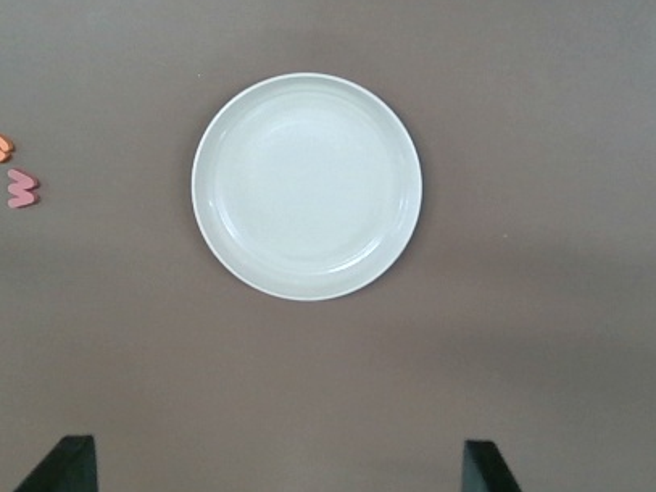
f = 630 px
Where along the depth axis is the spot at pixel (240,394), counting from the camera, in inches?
24.2
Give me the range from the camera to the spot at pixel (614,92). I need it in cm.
53.2
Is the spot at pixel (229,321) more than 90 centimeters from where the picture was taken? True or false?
False.
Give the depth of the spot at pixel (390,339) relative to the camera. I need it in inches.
23.4
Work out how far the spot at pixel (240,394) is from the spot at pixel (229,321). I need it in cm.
7.6
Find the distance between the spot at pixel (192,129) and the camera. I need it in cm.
55.2
